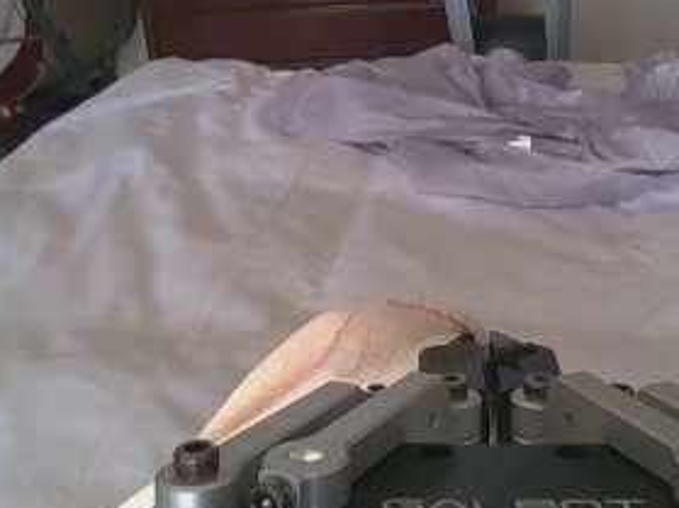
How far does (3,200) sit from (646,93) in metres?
0.785

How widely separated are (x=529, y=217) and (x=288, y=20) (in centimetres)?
225.2

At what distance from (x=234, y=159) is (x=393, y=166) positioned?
208 millimetres

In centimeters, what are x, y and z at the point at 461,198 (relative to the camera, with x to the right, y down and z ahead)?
(12.9, -6.0, 100.2)

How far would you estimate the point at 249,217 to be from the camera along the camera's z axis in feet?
3.240

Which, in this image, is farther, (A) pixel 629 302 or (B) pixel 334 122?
(B) pixel 334 122

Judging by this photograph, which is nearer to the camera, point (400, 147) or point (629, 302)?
point (629, 302)

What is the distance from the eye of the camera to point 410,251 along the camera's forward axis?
0.886 meters

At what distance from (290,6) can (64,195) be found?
6.756 feet

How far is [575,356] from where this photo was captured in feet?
2.250

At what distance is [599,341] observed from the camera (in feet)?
2.317

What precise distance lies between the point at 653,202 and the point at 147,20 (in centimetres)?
247.9

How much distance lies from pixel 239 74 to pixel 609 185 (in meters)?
0.788

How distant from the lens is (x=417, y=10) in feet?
9.766

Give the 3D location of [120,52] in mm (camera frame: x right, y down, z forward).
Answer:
(-779, -728, 3444)

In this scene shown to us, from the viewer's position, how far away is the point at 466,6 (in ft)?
6.486

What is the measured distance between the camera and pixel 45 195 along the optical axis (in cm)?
111.8

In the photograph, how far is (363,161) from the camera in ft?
3.716

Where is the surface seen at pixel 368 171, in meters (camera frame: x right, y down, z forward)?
(0.035, -0.097, 1.101)

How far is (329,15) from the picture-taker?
9.920 feet
